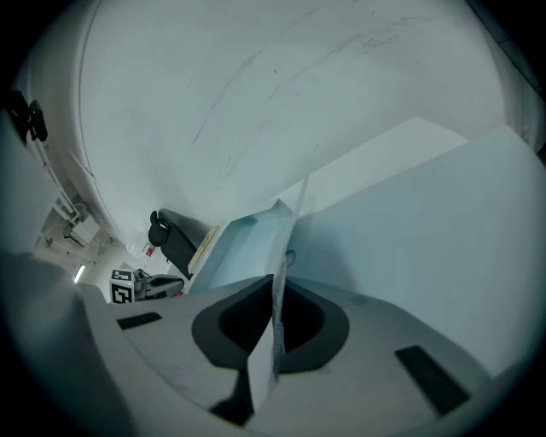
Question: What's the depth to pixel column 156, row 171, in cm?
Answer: Approximately 46.7 centimeters.

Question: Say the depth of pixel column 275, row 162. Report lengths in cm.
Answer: It's about 37.0 centimeters away.

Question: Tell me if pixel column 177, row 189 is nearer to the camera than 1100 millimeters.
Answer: yes

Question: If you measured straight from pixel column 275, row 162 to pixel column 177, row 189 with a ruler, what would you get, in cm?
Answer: Roughly 50.1 centimeters in a straight line.

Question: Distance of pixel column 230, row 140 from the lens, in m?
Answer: Its depth is about 0.343 meters.

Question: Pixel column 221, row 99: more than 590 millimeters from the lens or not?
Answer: no

